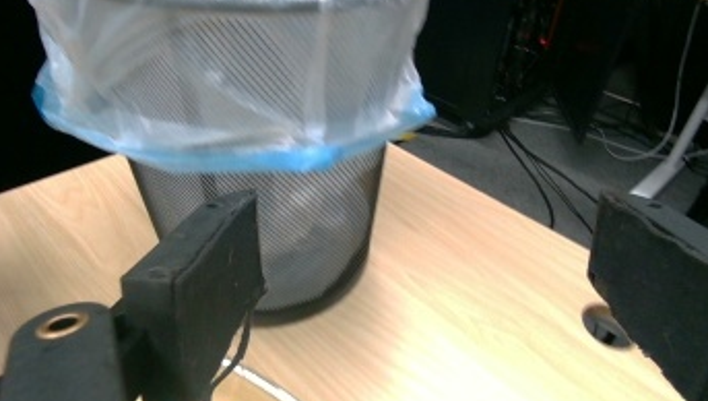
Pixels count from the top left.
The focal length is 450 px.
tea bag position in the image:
Not in the image
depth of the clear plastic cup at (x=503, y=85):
Not found
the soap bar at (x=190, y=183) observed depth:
Soap bar not visible
